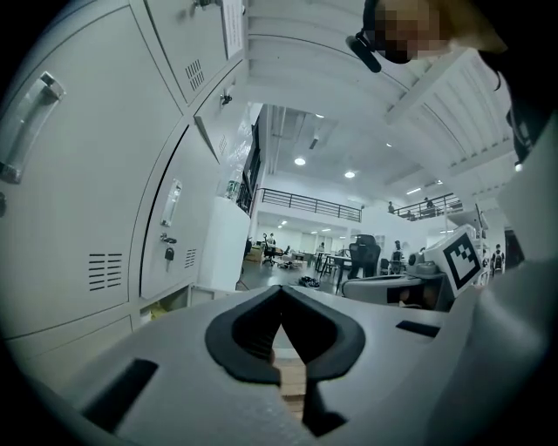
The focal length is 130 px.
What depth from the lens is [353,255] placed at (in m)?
2.001

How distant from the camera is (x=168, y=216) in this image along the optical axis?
0.261 metres

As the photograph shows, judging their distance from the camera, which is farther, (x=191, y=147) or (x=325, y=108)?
(x=325, y=108)

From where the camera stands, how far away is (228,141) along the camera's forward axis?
1.711ft

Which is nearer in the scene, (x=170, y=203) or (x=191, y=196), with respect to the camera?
(x=170, y=203)

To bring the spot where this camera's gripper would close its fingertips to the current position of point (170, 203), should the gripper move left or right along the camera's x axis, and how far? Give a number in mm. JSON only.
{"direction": "left", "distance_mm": 269}

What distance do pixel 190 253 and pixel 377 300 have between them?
0.505 meters

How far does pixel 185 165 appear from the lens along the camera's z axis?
0.288m

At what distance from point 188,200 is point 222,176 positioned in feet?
0.906

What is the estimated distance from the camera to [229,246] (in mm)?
663

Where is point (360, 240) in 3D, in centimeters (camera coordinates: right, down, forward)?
(134.0, 32.6, 194.4)

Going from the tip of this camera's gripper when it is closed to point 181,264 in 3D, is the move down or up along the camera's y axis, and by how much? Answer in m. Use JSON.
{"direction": "down", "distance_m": 0.081}

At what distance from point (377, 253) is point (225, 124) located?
7.436 ft

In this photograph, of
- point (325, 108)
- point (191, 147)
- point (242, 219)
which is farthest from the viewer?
point (325, 108)

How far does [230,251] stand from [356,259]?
2036 millimetres

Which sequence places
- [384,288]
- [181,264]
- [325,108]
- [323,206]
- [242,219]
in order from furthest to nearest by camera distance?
1. [323,206]
2. [325,108]
3. [242,219]
4. [181,264]
5. [384,288]

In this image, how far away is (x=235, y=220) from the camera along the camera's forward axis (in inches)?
27.35

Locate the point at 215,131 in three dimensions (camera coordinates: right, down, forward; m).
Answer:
(-0.220, -0.313, 0.376)

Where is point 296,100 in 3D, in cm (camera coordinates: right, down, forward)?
(20.6, -140.3, 119.3)

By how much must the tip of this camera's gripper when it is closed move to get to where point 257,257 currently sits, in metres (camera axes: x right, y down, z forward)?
(-0.797, 1.283, 4.563)

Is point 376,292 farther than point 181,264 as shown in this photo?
No

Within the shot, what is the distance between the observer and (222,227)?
21.38 inches

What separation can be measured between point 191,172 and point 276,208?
551.1 centimetres

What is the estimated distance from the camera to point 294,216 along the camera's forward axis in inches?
226.15

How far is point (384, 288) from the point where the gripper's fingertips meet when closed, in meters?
0.123

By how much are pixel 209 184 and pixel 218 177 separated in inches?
3.29

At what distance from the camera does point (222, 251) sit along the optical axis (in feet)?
1.870
